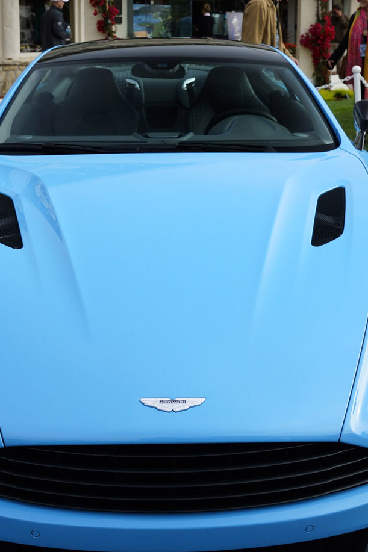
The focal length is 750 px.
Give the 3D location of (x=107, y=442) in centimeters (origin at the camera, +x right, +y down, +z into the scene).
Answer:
(-16, 33, 162)

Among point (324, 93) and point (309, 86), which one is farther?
point (324, 93)

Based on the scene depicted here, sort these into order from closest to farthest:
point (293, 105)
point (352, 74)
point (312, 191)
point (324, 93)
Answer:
point (312, 191) < point (293, 105) < point (352, 74) < point (324, 93)

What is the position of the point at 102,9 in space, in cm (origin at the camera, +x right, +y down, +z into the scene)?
(-129, -421, 1144)

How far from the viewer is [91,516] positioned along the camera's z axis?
5.37ft

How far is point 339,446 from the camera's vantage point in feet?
5.58

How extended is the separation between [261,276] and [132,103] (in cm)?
150

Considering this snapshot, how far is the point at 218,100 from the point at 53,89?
734mm

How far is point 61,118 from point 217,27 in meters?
17.4

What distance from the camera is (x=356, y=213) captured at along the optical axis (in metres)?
2.32

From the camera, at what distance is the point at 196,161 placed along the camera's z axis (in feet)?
8.64

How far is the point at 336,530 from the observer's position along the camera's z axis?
1674mm

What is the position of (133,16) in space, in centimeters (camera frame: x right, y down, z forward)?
(-123, -629, 1760)

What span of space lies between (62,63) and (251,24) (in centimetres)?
514

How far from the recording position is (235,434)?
5.36 feet

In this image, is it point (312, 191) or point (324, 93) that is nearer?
point (312, 191)

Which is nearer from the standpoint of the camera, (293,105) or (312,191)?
(312,191)

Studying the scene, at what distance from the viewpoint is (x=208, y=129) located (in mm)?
3108

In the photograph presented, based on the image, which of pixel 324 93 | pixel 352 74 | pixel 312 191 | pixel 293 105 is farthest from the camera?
pixel 324 93

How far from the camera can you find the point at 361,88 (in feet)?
28.6

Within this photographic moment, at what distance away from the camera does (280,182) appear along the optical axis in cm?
246

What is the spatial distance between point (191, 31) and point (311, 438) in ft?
61.2

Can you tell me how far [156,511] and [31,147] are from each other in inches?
63.7
